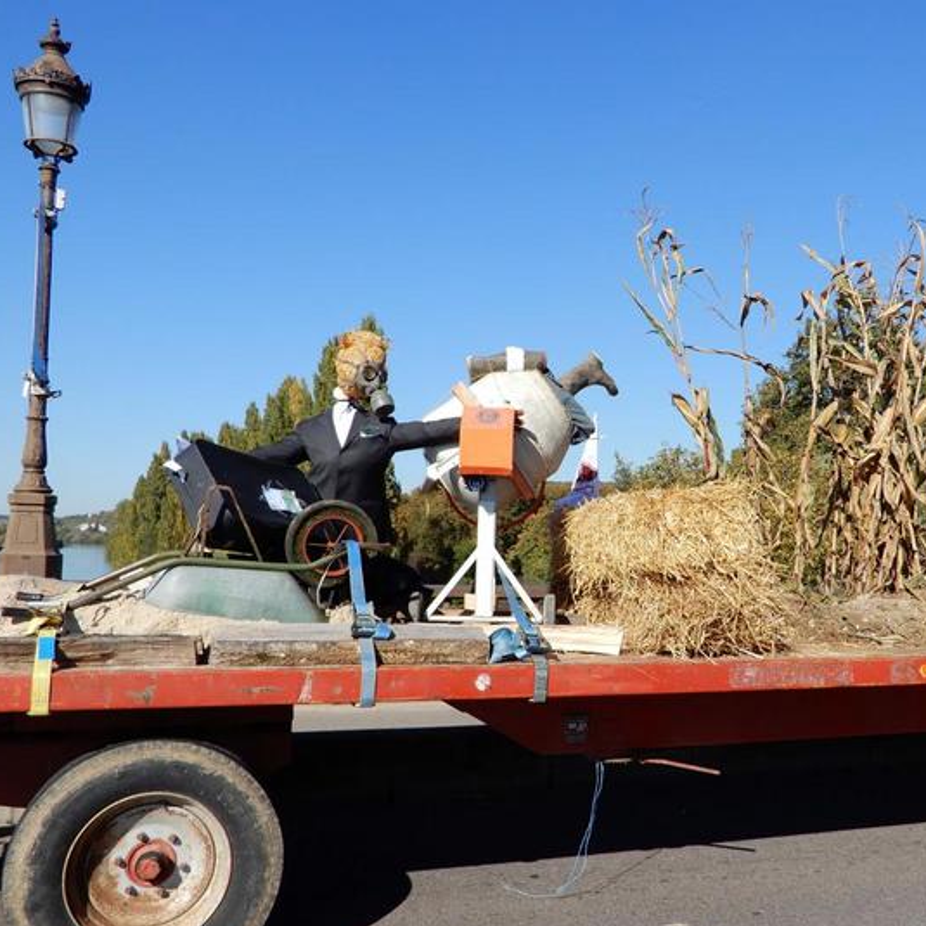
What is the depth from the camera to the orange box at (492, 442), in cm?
481.2
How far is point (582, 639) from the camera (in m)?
3.969
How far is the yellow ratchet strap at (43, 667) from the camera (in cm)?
292.4
